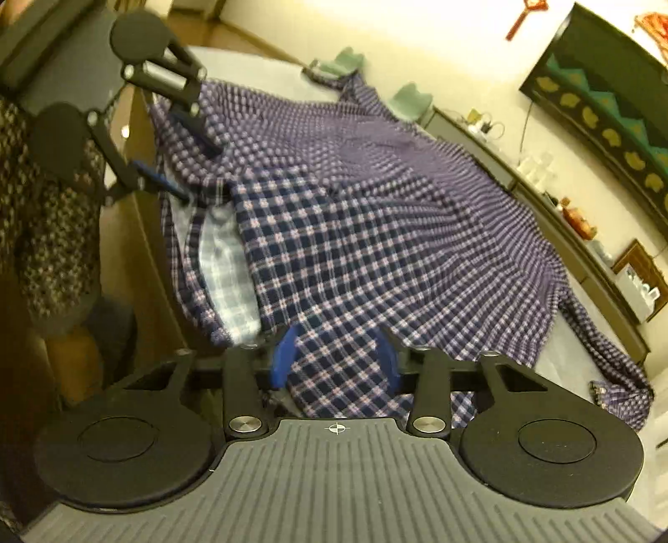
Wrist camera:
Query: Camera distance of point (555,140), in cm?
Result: 136.7 cm.
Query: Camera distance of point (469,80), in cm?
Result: 159.6 cm.
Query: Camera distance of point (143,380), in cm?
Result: 7.4 cm.
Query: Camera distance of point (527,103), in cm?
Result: 140.8 cm.
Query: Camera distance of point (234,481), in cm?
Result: 4.5 cm.
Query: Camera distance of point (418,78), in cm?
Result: 182.4 cm.
